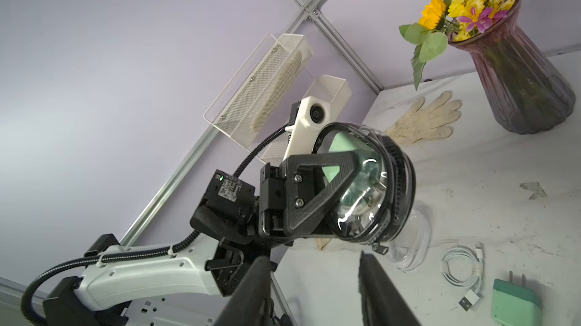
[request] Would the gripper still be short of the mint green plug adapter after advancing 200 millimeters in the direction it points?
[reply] Nope
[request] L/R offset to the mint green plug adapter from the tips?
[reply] Right 241 millimeters
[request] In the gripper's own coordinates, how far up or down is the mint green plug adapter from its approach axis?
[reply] Down 198 millimeters
